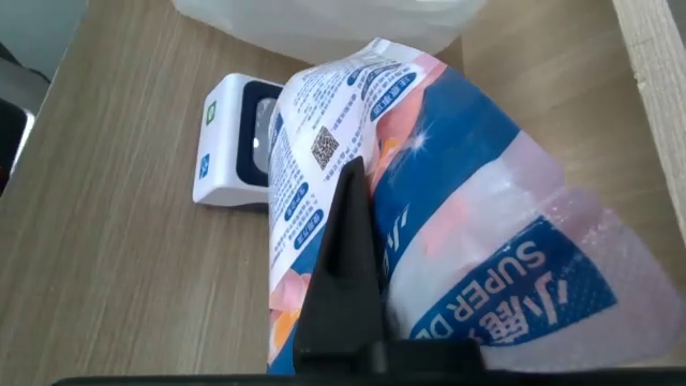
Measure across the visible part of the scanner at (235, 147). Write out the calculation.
True size ≈ 9.7 cm
Opposite edges: (228, 206), (245, 75)
Size in the image = sqrt((245 - 228)^2 + (206 - 75)^2) = 132 px
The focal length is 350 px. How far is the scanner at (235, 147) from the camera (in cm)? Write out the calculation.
Distance = focal length * true size / size in the image = 350 * 9.7 / 132 = 25.7 cm
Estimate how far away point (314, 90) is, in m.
0.15
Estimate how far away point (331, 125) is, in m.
0.14
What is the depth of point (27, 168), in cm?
20.1
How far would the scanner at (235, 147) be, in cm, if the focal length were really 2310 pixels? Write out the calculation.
Distance = focal length * true size / size in the image = 2310 * 9.7 / 132 = 169.8 cm
